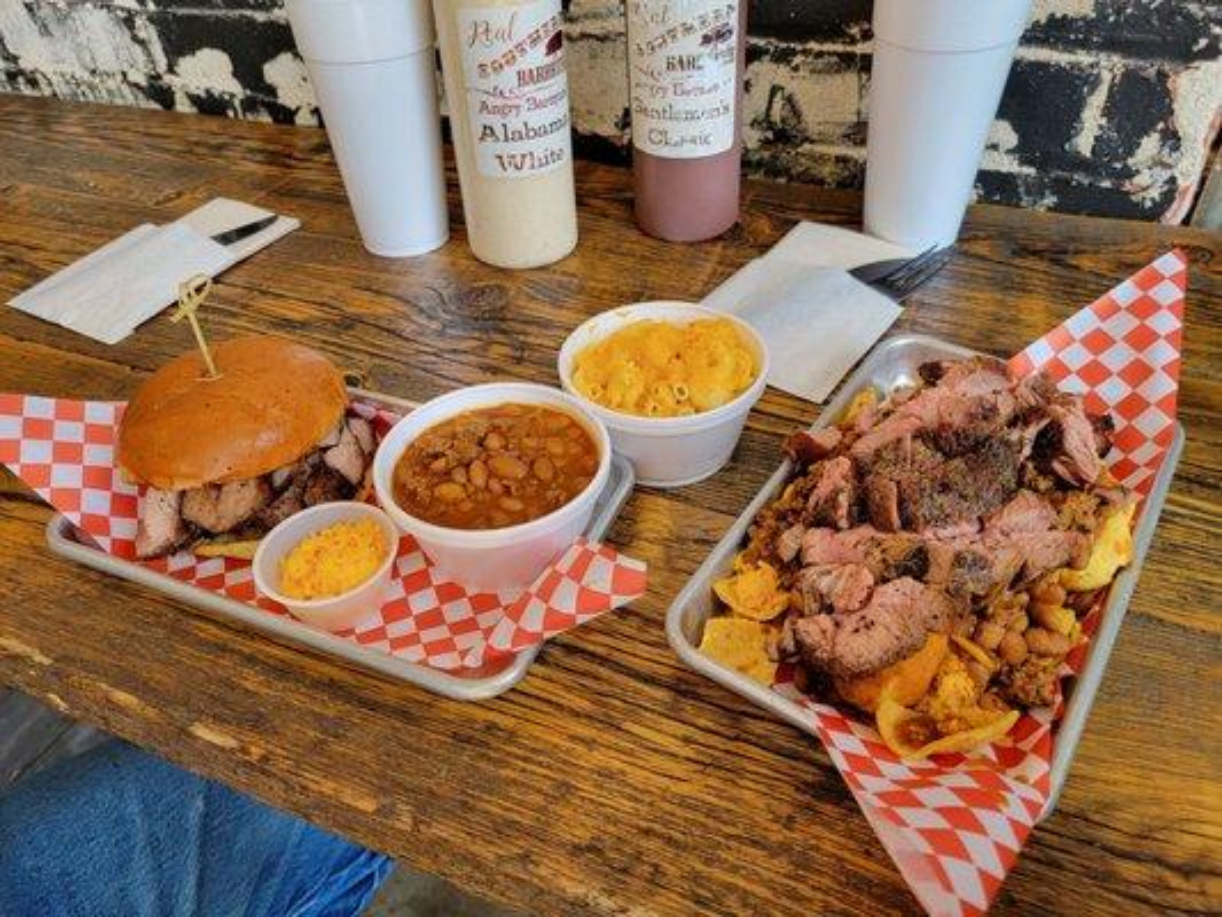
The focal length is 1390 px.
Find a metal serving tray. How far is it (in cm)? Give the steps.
Location: (322, 638)
Edge pixels: (47, 542), (601, 537)
Apparent size = sqrt((601 - 47)^2 + (542 - 537)^2) = 554 px
Physical size ≈ 25.7 cm
Depth = focal length * physical size / apparent size = 1390 * 25.7 / 554 = 64.5 cm
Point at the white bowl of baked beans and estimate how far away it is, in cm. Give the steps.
Location: (494, 480)
Edge pixels: (381, 505), (611, 455)
Apparent size = sqrt((611 - 381)^2 + (505 - 455)^2) = 235 px
Physical size ≈ 11.1 cm
Depth = focal length * physical size / apparent size = 1390 * 11.1 / 235 = 65.7 cm
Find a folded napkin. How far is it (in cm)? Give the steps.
Location: (145, 271)
Edge pixels: (33, 315), (292, 218)
Apparent size = sqrt((292 - 33)^2 + (315 - 218)^2) = 277 px
Physical size ≈ 18.4 cm
Depth = focal length * physical size / apparent size = 1390 * 18.4 / 277 = 92.3 cm
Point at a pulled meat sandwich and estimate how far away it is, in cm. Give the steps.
Location: (239, 445)
Edge pixels: (136, 482), (347, 400)
Apparent size = sqrt((347 - 136)^2 + (482 - 400)^2) = 226 px
Physical size ≈ 11.3 cm
Depth = focal length * physical size / apparent size = 1390 * 11.3 / 226 = 69.5 cm
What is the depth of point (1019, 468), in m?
0.65
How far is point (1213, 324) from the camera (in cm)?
78.8
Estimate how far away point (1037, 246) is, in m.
0.87
